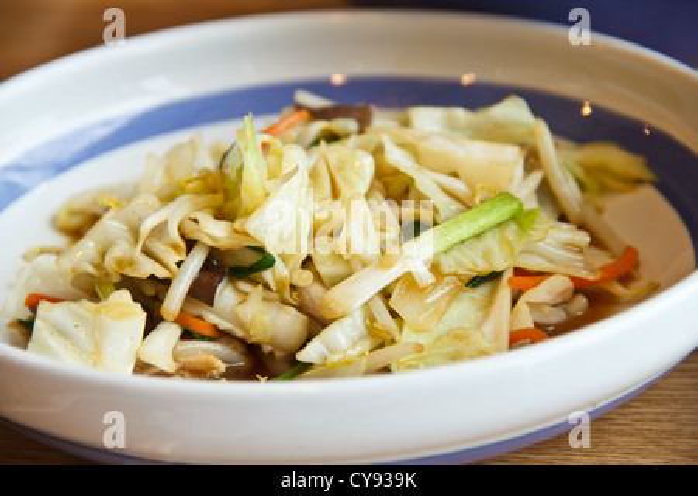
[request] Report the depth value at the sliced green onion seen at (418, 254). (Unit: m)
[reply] 0.34 meters.
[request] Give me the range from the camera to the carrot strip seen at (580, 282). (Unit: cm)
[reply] 36 centimeters.
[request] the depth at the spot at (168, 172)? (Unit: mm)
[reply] 390 millimeters.
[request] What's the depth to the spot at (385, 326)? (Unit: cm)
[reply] 33 centimeters.
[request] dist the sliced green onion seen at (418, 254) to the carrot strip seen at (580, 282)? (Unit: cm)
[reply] 5 centimeters.
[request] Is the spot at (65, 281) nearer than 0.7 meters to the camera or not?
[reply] Yes.
